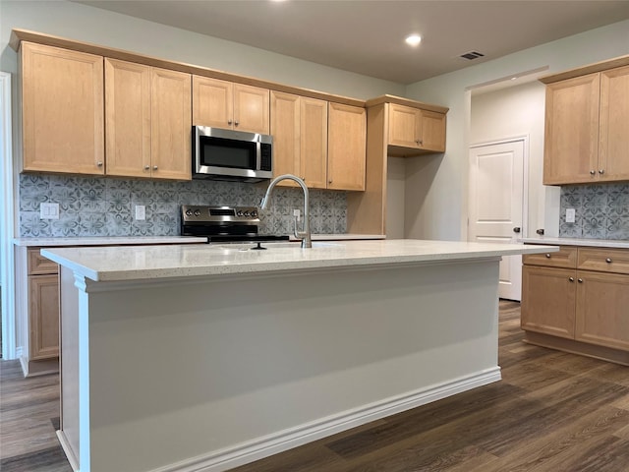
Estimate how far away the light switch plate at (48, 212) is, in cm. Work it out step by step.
Opposite edges: (39, 211), (59, 211)
True span: about 14.4 cm
Span in the image = 59 - 39 = 20 px
Focal length: about 460 px
Distance from the camera = focal length * true span / span in the image = 460 * 14.4 / 20 = 331.2 cm
